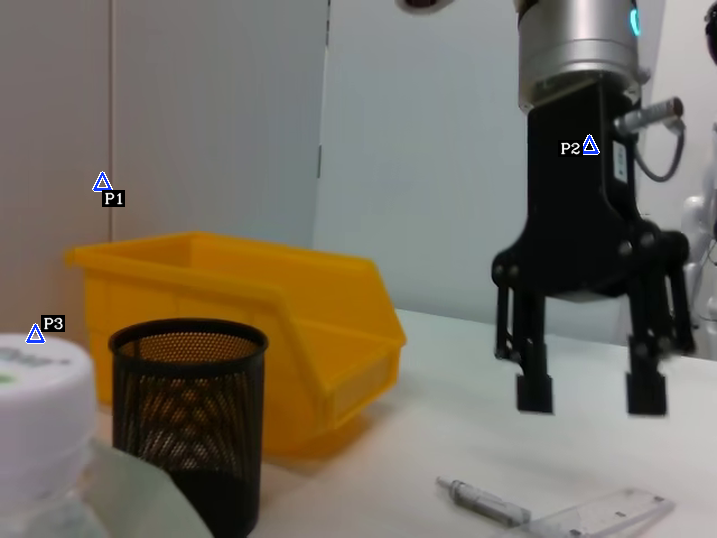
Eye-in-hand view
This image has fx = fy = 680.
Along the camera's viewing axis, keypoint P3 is 514 millimeters out.
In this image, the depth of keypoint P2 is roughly 352 millimeters.
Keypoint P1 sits 553 millimeters from the camera.
